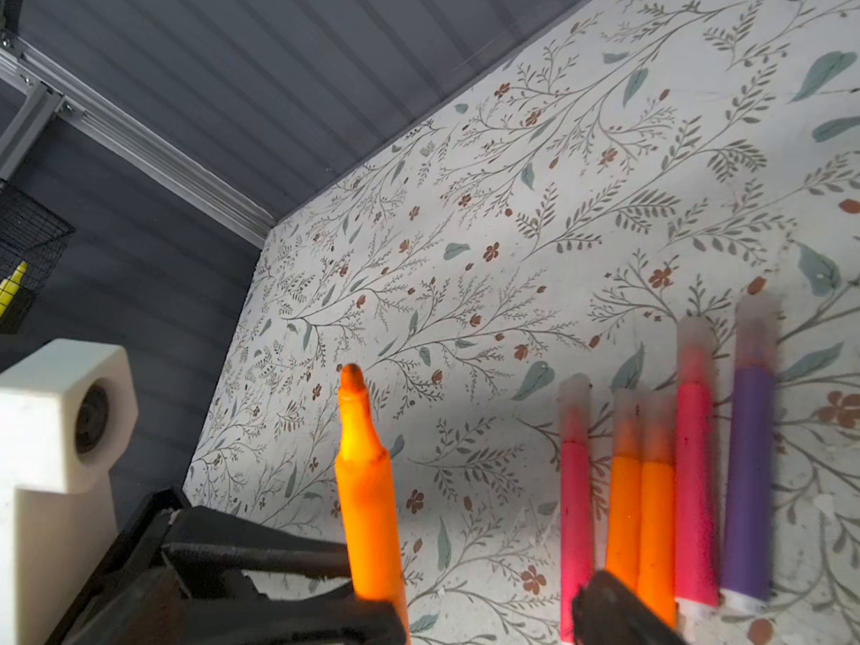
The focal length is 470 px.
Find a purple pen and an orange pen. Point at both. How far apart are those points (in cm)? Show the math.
Purple pen: pixel (745, 576), depth ≈ 19.0 cm
Orange pen: pixel (363, 468), depth ≈ 12.4 cm
Offset across the image ≈ 16.4 cm
Depth offset = 19.0 - 12.4 = 6.6 cm
Straight-line distance = √(offset across the image² + depth offset²) = √(16.4² + 6.6²) = 17.7 cm
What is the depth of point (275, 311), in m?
0.684
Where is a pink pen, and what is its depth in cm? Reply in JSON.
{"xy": [577, 521], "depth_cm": 24.7}
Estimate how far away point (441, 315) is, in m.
0.412
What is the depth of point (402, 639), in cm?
14.3
